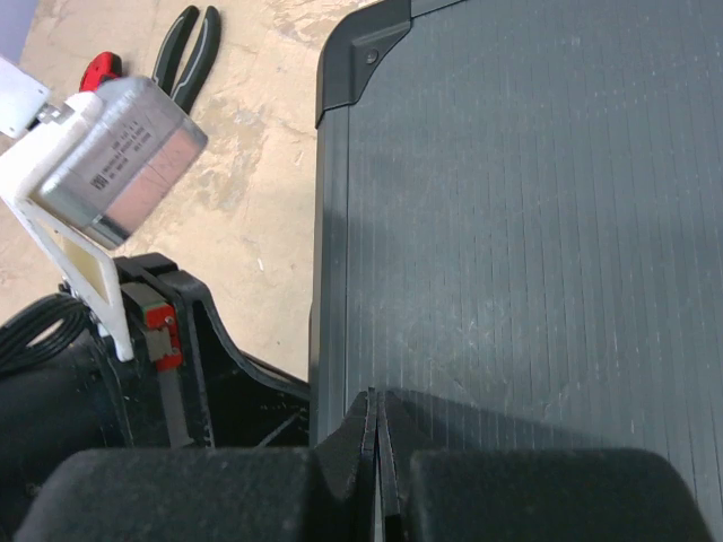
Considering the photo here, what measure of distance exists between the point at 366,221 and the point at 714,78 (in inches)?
4.14

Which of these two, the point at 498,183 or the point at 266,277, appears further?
the point at 266,277

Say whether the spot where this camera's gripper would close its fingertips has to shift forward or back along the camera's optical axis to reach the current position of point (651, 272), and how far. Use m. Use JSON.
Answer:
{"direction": "back", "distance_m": 0.023}

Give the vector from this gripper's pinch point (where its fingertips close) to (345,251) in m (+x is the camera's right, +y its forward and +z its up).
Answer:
(-0.011, 0.024, 0.045)

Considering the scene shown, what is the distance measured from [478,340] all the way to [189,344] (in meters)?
0.088

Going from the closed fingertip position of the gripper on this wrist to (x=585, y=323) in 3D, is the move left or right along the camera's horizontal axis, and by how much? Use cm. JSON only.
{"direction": "right", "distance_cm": 5.5}

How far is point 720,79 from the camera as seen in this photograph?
12.0 centimetres

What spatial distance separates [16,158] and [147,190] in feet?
0.097

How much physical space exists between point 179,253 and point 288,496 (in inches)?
13.96

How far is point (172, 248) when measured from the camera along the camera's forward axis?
0.374 m

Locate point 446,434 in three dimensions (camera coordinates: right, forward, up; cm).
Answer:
(2.5, 14.3, -4.8)

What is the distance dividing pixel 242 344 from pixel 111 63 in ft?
0.929

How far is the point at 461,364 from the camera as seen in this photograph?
0.144 meters

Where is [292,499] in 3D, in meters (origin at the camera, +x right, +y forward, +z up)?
(-0.006, 0.040, -0.019)

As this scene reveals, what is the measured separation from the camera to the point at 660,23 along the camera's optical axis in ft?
0.422

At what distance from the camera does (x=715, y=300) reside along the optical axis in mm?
114

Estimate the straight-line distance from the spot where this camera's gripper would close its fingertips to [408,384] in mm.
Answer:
11

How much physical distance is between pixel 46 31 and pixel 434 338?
593 mm

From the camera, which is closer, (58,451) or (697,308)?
(697,308)

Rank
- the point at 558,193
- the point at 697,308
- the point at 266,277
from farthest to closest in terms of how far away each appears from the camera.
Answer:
the point at 266,277 > the point at 558,193 > the point at 697,308

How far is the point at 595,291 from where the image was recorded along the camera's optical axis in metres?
0.129

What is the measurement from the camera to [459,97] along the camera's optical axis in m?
0.155

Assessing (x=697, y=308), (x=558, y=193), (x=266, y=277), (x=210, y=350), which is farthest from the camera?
(x=266, y=277)

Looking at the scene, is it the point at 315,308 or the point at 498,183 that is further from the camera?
the point at 315,308

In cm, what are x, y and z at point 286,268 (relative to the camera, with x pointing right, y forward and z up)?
(-4.7, 31.5, 0.2)

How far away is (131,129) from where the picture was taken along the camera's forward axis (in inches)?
5.03

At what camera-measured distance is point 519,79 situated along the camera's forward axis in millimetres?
146
